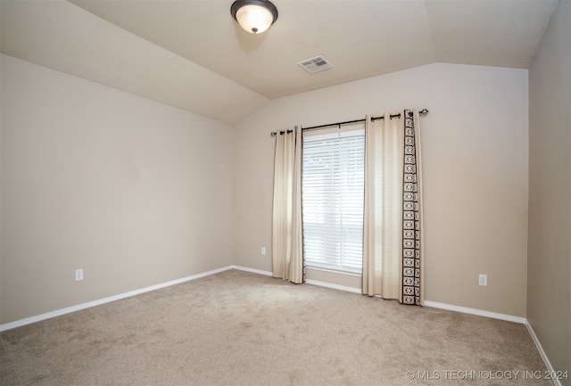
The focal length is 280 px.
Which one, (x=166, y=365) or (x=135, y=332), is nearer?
(x=166, y=365)

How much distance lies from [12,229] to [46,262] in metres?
0.46

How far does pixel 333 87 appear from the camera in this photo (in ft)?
13.3

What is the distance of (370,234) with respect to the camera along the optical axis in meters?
3.62

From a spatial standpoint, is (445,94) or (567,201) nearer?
(567,201)

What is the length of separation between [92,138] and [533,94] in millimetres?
4671

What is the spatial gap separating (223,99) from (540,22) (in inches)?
142

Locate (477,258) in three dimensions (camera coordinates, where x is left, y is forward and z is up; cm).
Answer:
(-209, 307, -72)

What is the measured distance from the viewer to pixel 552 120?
6.97 feet

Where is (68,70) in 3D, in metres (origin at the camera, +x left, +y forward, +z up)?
(2.34, 3.05, 1.32)

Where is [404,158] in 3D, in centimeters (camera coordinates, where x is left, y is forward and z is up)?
(-141, 335, 41)

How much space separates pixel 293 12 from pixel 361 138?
1.90 meters

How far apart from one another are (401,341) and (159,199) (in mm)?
3432

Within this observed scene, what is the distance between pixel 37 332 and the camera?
2.63 meters

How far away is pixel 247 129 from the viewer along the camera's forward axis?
4.98m

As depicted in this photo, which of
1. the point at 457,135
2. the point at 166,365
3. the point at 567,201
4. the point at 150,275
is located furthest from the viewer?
the point at 150,275

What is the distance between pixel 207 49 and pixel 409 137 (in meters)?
2.49

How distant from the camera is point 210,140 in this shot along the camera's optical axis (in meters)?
4.76

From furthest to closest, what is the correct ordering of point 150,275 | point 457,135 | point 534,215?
point 150,275
point 457,135
point 534,215

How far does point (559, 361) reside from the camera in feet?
6.03

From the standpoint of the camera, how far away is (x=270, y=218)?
4.68 meters

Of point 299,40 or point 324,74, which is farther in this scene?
point 324,74

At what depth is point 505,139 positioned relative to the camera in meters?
2.94
